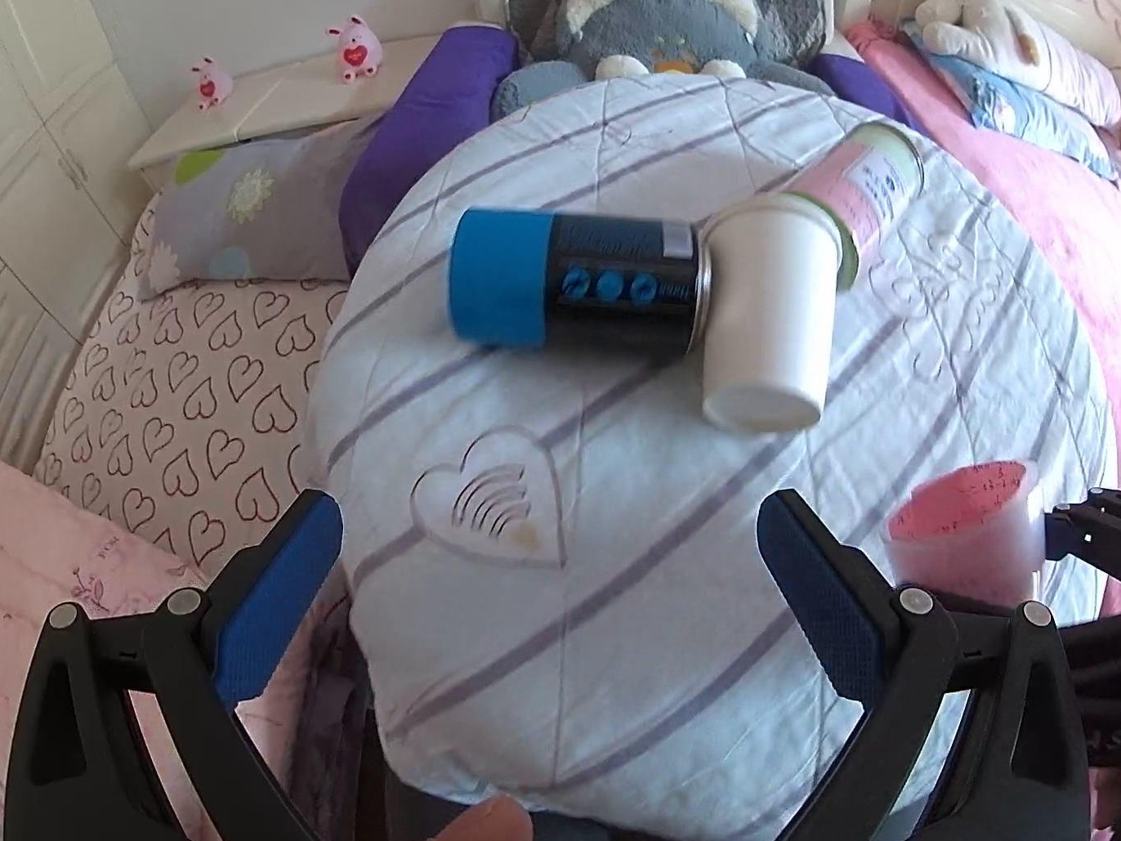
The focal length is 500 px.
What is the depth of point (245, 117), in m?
1.017
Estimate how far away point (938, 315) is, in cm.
24.7
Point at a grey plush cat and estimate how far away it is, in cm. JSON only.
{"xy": [618, 23], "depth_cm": 76.2}
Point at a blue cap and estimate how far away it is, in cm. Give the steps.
Position in the image: (500, 248)
Opposite edges: (494, 344), (503, 210)
Apparent size = sqrt((503 - 494)^2 + (344 - 210)^2) = 134 px
Actual size: about 6.1 cm
Distance = focal length * actual size / apparent size = 500 * 6.1 / 134 = 22.8 cm
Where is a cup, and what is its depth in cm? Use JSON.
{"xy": [777, 248], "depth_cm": 20.2}
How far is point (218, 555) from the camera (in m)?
0.610
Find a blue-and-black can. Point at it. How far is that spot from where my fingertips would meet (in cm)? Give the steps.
Where the fingertips would meet: pixel (544, 480), depth: about 13.1 cm
Blue-and-black can: pixel (532, 278), depth: about 21.0 cm
Ahead = object depth - fingertip depth = 21.0 - 13.1 = 7.9 cm
Right of the fingertips: about -0.5 cm
Down from the fingertips: about -6.5 cm
Total distance = sqrt(ahead^2 + right^2 + down^2) = sqrt(7.9^2 + (-0.5)^2 + (-6.5)^2) = 10.2 cm
